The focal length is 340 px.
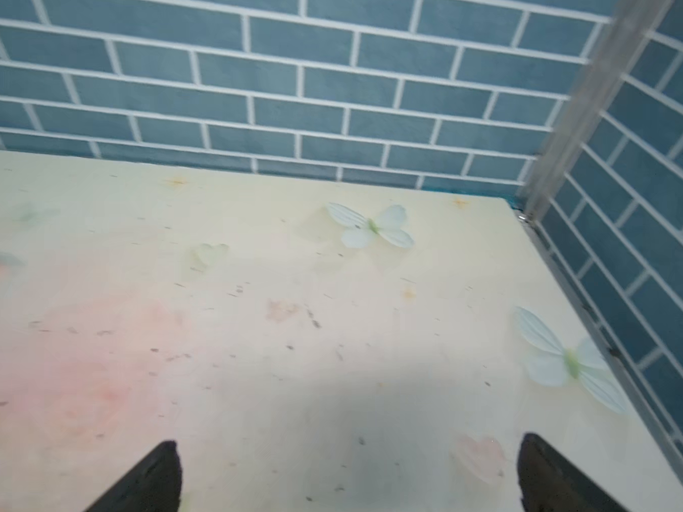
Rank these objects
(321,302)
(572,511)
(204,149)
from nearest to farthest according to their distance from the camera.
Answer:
(572,511) → (321,302) → (204,149)

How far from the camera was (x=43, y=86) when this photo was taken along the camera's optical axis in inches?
16.58

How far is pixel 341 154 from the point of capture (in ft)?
1.59

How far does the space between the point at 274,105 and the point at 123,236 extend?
0.760 feet

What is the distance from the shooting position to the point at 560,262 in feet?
1.57

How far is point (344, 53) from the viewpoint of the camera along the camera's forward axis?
399 mm

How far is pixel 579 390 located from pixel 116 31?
1.920 ft

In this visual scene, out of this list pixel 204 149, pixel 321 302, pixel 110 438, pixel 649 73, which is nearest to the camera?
pixel 110 438

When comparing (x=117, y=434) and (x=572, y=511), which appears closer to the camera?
(x=572, y=511)

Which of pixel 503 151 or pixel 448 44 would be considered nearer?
pixel 448 44

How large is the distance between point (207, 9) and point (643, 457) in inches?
22.19

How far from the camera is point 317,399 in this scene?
0.26 m

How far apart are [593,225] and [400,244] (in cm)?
24.9

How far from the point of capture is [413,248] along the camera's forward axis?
40.4 cm

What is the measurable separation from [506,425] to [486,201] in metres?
0.31

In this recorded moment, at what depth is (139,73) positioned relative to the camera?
414mm

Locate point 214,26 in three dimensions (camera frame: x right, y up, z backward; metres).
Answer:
(-0.142, 0.241, -0.381)

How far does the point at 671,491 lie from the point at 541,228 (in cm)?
34.2

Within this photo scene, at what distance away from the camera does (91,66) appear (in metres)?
0.41

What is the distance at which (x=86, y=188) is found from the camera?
40.7 cm

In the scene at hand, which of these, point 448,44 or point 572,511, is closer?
point 572,511

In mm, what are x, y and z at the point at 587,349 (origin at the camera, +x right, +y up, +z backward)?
(239, -85, -331)

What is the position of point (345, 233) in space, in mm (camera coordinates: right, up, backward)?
(5, 25, -406)
